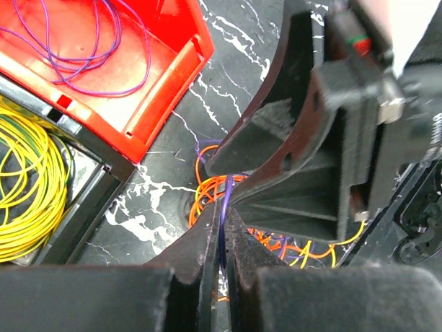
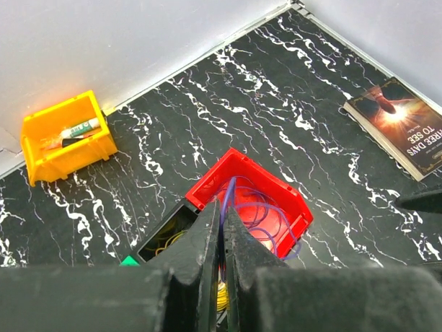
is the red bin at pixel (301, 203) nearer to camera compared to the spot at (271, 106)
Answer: yes
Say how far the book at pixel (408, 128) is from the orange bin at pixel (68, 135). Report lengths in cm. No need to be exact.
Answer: ~69 cm
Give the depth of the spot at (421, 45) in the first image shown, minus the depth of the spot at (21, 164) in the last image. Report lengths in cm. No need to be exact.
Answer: -52 cm
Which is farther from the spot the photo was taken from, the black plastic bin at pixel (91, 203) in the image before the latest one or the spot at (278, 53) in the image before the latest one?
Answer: the black plastic bin at pixel (91, 203) in the image before the latest one
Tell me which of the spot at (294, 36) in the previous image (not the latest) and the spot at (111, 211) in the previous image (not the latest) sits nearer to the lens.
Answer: the spot at (294, 36) in the previous image (not the latest)
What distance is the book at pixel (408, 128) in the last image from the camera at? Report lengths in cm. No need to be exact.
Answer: ~61 cm
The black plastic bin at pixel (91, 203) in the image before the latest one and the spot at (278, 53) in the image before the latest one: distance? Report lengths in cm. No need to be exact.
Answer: ~16 cm
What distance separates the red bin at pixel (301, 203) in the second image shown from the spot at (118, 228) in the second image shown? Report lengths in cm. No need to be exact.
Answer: ~33 cm
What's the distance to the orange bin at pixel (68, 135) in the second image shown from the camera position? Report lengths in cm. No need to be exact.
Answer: ~65 cm
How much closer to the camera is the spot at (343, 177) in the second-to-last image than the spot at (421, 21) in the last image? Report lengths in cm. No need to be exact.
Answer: 48 cm
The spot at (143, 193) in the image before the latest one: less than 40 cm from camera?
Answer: yes
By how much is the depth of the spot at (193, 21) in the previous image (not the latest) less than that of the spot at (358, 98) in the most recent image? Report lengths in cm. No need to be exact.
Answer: 42 cm
